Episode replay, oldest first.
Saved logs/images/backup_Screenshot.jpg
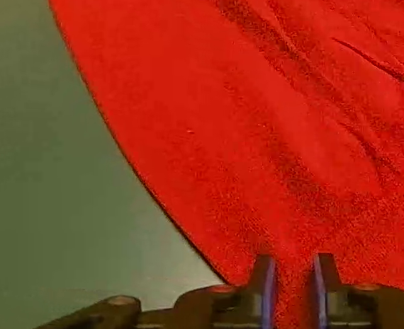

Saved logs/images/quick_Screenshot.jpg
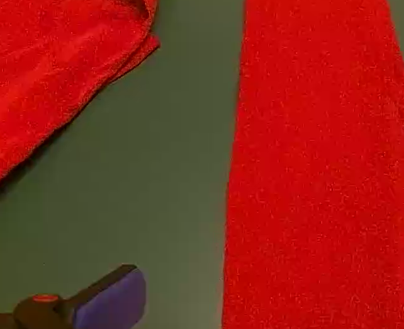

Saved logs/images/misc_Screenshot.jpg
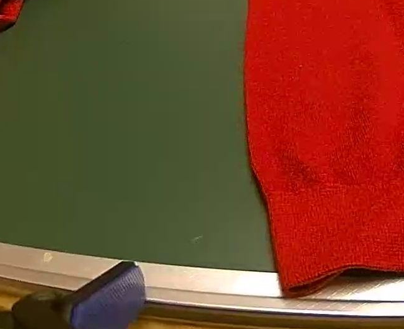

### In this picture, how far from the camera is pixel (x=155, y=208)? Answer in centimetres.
19.4

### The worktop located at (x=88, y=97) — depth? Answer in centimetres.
24.6

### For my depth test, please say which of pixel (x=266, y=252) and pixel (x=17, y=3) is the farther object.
pixel (x=17, y=3)

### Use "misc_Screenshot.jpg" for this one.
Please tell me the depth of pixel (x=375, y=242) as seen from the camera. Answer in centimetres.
15.6

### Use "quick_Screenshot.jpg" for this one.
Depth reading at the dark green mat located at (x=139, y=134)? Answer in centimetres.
32.6

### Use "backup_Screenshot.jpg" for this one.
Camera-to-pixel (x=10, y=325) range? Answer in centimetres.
17.0

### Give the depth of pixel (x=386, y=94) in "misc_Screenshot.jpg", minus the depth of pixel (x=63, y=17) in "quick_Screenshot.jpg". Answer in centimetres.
-17.5

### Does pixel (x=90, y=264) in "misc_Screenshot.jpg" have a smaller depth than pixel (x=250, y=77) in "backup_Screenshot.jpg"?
Yes.

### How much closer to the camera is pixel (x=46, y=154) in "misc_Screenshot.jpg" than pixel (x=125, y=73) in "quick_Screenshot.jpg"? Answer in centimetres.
13.4

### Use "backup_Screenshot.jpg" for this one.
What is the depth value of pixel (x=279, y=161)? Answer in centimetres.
19.4

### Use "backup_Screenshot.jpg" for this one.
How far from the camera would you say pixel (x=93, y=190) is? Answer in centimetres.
20.0

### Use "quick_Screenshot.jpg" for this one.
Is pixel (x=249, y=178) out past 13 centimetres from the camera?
Yes.

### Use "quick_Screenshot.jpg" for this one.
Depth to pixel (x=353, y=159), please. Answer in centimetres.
28.6

